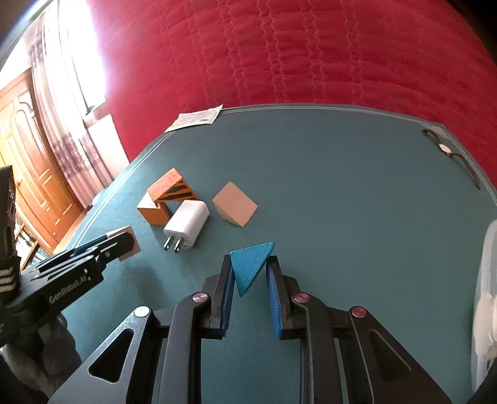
the brown block at pixel (235, 208) width across	4 cm
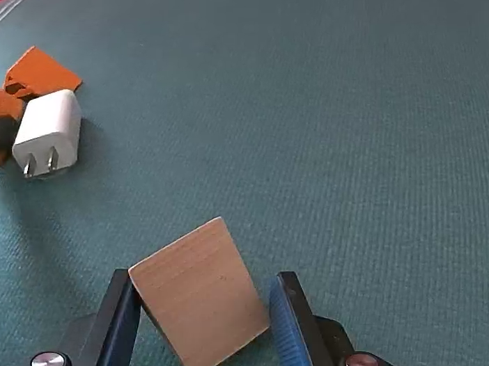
the wooden block at pixel (198, 293) width across	3 cm
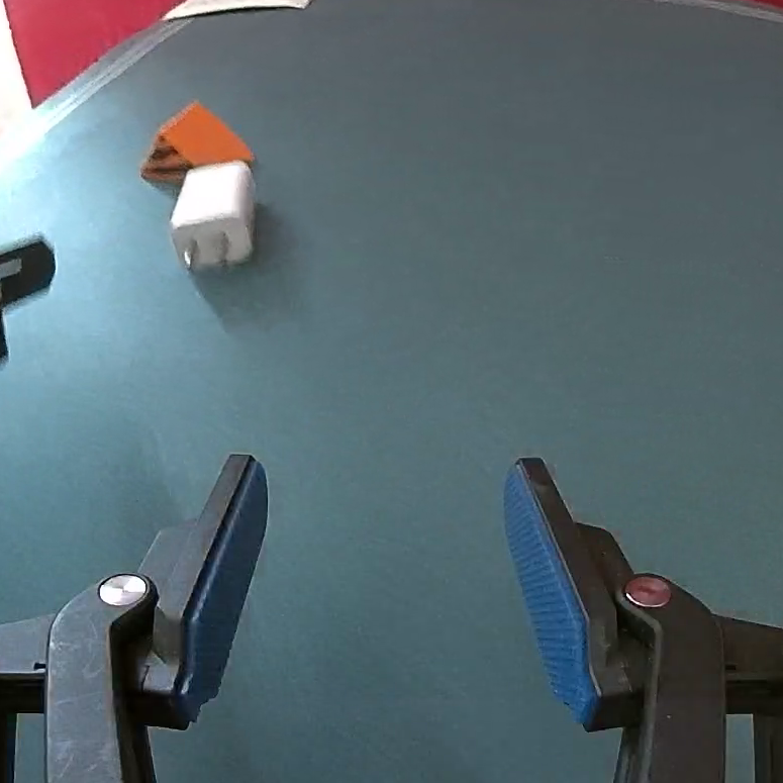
the white charger at pixel (213, 218) width across	3 cm
